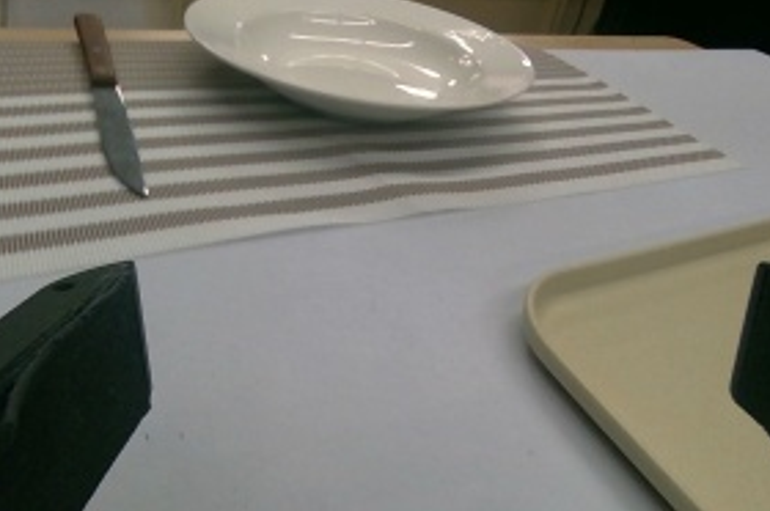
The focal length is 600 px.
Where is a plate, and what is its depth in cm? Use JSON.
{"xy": [358, 42], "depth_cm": 42.2}
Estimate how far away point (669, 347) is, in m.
0.227
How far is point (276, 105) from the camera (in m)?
0.346
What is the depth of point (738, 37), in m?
1.162
